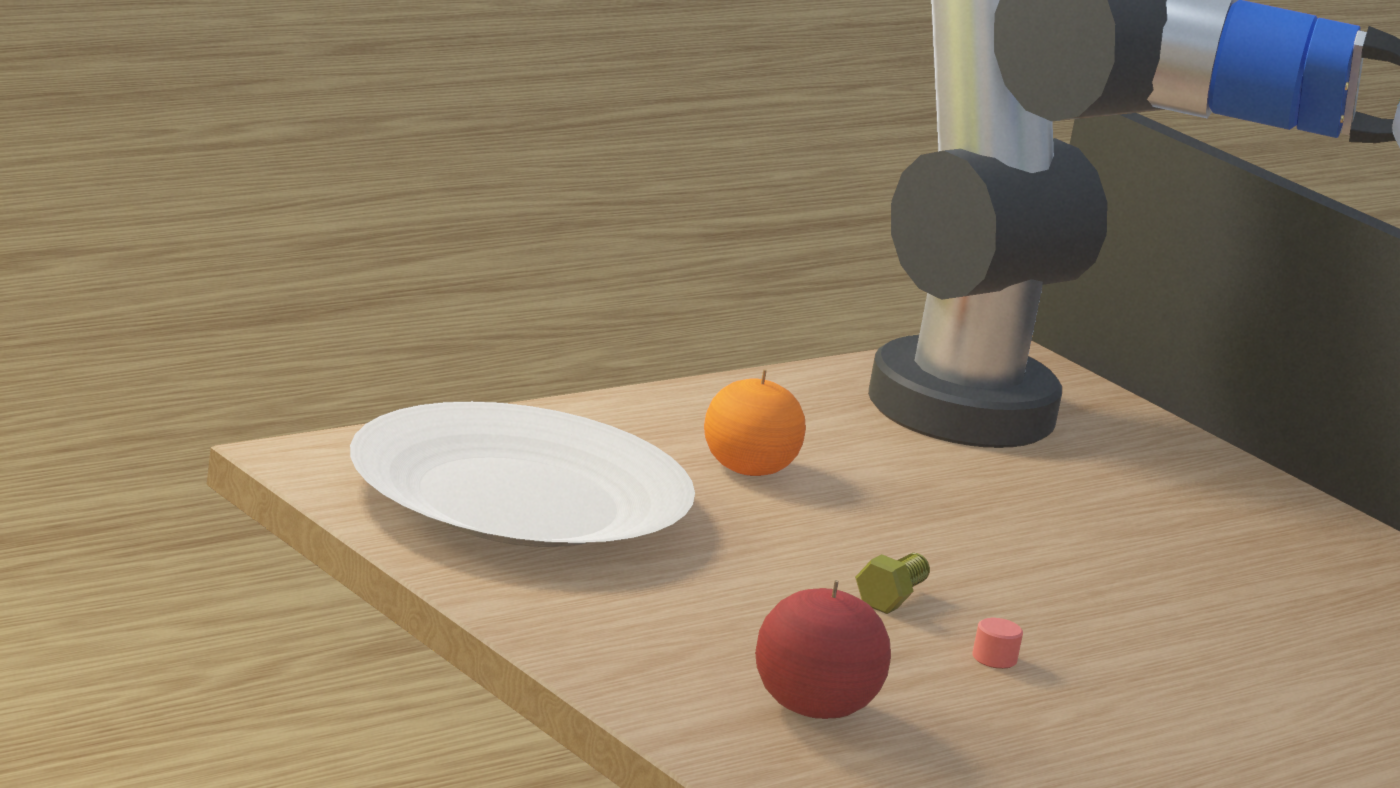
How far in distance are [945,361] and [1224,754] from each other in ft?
1.643

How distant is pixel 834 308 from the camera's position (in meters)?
4.641

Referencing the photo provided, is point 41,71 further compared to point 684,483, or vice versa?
point 41,71

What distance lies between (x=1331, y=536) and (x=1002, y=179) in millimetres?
337

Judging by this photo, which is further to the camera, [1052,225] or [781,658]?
[1052,225]

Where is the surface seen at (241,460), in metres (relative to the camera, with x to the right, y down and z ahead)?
(-0.295, 0.043, 2.250)

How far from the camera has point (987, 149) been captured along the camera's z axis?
96.14 inches

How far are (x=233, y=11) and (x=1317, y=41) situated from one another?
11.680ft

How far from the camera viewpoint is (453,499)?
2.235 meters

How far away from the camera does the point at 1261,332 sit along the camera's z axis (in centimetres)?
258.1

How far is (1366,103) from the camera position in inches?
240.15

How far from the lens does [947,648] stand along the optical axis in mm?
2149

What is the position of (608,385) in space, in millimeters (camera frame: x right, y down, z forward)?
(-111, -10, 4245)

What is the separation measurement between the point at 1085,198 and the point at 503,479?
48.5cm

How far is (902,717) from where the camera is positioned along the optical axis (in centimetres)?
204.8

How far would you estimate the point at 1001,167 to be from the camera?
243.7cm

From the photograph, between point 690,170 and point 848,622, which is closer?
point 848,622
